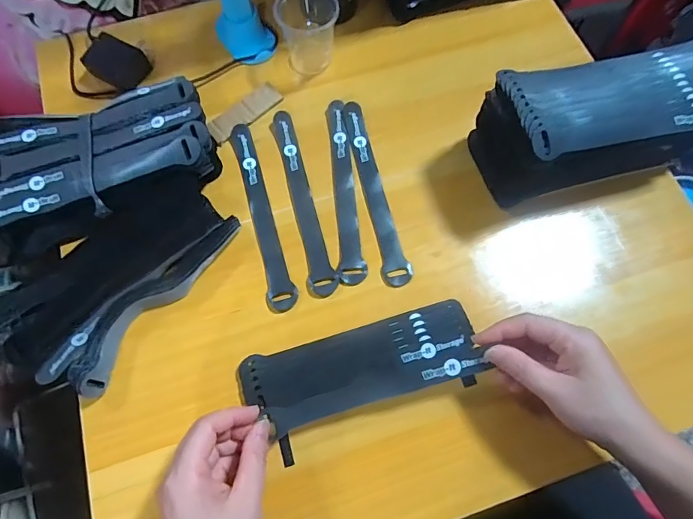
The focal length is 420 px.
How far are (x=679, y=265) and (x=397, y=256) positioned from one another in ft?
0.974

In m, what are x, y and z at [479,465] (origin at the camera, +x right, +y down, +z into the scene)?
(0.103, 0.160, 0.328)

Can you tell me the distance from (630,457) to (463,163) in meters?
0.289

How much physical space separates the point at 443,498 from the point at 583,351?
0.153 meters

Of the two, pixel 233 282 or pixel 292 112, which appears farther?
pixel 292 112

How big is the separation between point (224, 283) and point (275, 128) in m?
0.178

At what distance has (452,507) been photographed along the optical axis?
0.324 meters

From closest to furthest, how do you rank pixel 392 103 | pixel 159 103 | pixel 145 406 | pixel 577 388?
pixel 577 388
pixel 145 406
pixel 159 103
pixel 392 103

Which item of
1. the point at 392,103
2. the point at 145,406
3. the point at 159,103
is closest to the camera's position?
the point at 145,406

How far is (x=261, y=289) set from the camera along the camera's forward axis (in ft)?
1.285

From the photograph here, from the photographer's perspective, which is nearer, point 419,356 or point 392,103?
point 419,356

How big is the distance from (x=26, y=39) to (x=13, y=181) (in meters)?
0.295

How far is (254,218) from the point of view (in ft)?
1.375

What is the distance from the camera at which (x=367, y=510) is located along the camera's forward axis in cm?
32.9

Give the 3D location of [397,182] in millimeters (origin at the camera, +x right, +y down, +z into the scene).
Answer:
(52, -78, 430)

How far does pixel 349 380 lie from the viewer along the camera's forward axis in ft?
1.155

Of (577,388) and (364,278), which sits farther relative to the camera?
(364,278)

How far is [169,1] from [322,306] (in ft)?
1.571

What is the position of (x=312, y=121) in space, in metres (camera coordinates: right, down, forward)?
(-0.037, -0.151, 0.461)

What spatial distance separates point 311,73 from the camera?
49.9cm

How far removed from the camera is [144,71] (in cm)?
49.8

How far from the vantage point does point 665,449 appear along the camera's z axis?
0.277 meters

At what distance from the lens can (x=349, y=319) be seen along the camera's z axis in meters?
0.377
